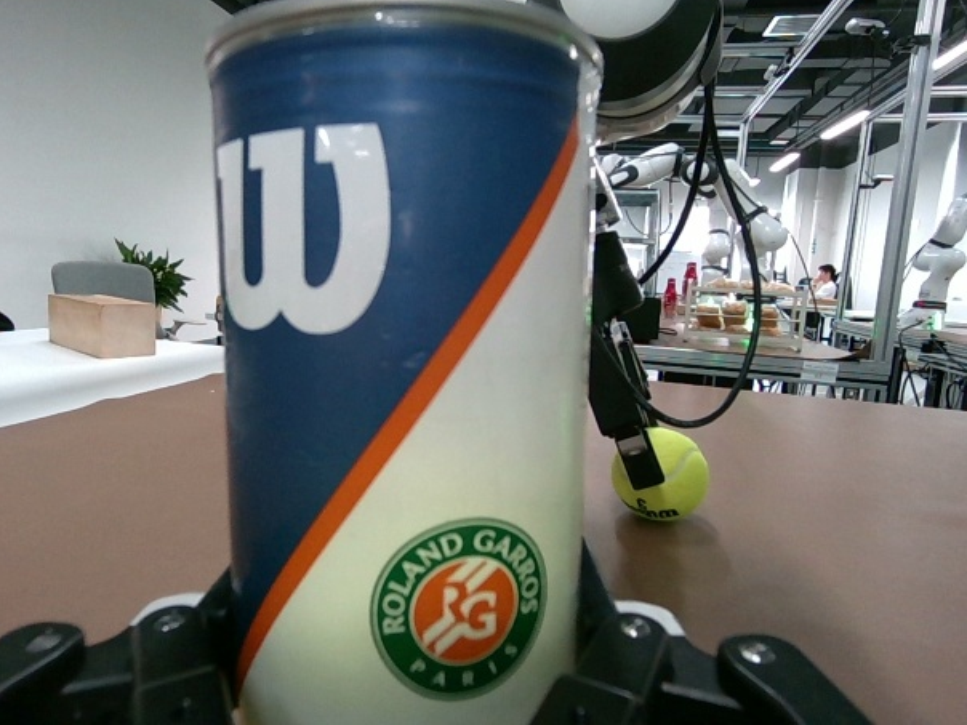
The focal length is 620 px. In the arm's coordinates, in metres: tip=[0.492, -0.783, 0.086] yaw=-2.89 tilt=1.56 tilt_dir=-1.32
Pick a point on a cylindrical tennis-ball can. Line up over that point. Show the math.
Cylindrical tennis-ball can: at (402, 128)
Where the gripper would land: below the image
Gap right in the image ≈ -0.003 m
Gap up in the image ≈ -0.071 m (as if seen from straight overhead; perspective puts the point's pixel above the landing spot)
Image right, in the arm's axes = (cos(yaw), sin(yaw)) = (cos(-2.89), sin(-2.89)) = (-0.969, -0.249)
Image up, in the arm's axes = (-sin(yaw), cos(yaw)) = (0.249, -0.969)
Move = gap right * image right + gap up * image up = -0.003 * (-0.969, -0.249) + (-0.071) * (0.249, -0.969) = (-0.015, 0.070) m
Goal = tip + move = (0.492, -0.783) + (-0.015, 0.070) = (0.477, -0.713) m
Length of the move = sqrt((-0.015)^2 + 0.070^2) = 0.072 m
Lined up before the move (within 0.02 m)? 0.072 >= 0.02, so no
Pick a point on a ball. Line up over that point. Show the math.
Ball: at (666, 501)
Where the gripper would land: below the image
Gap right in the image ≈ 0.157 m
Gap up in the image ≈ 0.257 m
Image right, in the arm's axes = (cos(yaw), sin(yaw)) = (cos(-2.89), sin(-2.89)) = (-0.969, -0.249)
Image up, in the arm's axes = (-sin(yaw), cos(yaw)) = (0.249, -0.969)
Move = gap right * image right + gap up * image up = 0.157 * (-0.969, -0.249) + 0.257 * (0.249, -0.969) = (-0.088, -0.288) m
Goal = tip + move = (0.492, -0.783) + (-0.088, -0.288) = (0.404, -1.071) m
Length of the move = sqrt((-0.088)^2 + (-0.288)^2) = 0.301 m
Lined up before the move (within 0.02 m)? 0.301 >= 0.02, so no
